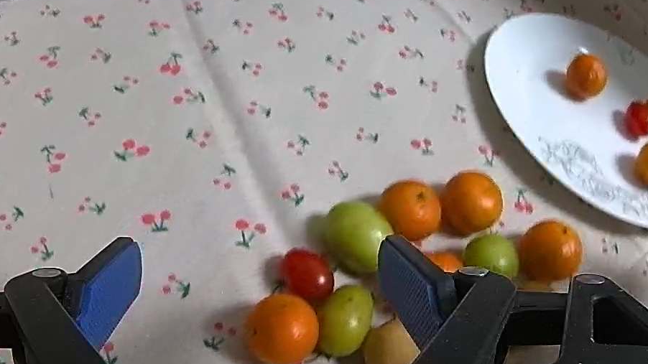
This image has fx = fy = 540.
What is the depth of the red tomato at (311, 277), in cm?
22.9
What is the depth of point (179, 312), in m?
0.21
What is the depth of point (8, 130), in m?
0.27
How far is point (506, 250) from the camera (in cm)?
22.1
